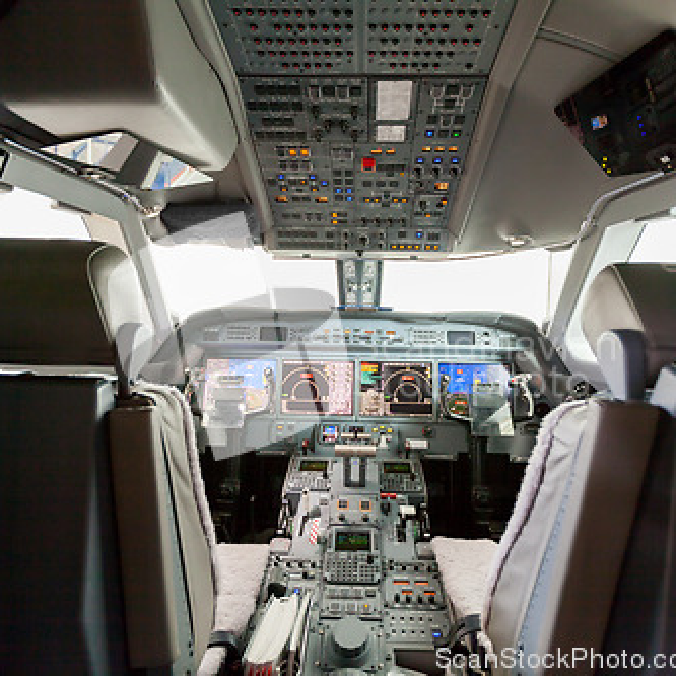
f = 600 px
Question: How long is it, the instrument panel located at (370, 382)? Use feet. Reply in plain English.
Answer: The physical length of the instrument panel located at (370, 382) comes to roughly 4.6 ft.

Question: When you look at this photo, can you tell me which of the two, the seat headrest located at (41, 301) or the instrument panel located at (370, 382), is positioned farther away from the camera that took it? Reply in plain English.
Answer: Seen from the camera, of the seat headrest located at (41, 301) and the instrument panel located at (370, 382) the further one is the instrument panel.

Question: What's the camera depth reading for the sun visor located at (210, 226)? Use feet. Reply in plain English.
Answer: The sun visor located at (210, 226) appears at a camera distance of 6.5 ft.

